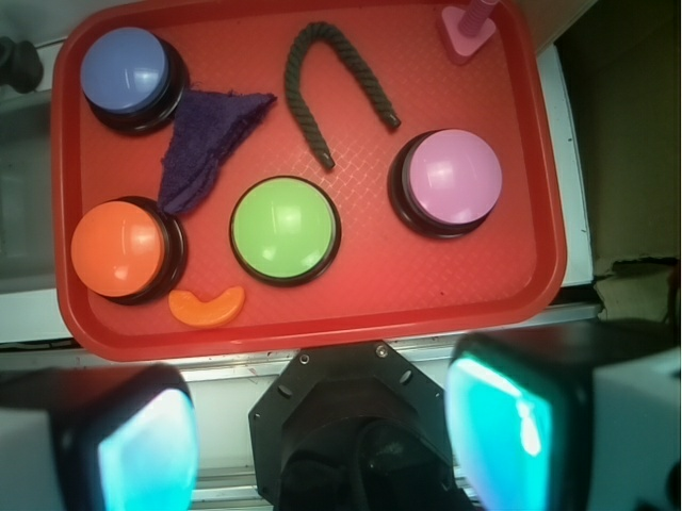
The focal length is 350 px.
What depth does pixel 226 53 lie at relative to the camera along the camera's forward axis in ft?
0.954

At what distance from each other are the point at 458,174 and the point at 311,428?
199mm

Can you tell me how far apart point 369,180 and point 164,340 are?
0.209 metres

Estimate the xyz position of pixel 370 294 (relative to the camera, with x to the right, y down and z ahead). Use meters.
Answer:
(0.038, 0.027, 0.286)

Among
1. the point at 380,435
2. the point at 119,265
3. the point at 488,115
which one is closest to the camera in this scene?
the point at 380,435

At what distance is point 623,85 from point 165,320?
16.64 inches

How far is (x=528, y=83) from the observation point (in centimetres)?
28.4

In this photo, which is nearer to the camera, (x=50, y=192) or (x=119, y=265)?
(x=119, y=265)

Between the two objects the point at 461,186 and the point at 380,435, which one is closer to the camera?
the point at 380,435

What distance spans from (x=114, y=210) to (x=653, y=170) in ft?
1.328

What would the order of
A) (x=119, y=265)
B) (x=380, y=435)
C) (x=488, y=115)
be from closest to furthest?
(x=380, y=435)
(x=119, y=265)
(x=488, y=115)

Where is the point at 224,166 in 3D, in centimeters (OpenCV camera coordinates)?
(-8.1, -7.7, 28.5)

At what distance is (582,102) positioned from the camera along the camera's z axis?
0.985 feet

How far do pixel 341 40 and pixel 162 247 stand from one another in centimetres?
21.9

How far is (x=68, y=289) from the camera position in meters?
0.271

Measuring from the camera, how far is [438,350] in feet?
0.937

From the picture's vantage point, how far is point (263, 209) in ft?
0.828

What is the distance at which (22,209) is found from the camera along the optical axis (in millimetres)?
298

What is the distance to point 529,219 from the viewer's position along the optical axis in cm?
29.2

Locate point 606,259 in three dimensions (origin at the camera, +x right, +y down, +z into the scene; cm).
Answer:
(24.6, -0.1, 28.9)

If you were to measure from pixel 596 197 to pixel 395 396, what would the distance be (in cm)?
24.8

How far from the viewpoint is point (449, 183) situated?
0.254 meters

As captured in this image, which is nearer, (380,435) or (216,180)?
(380,435)
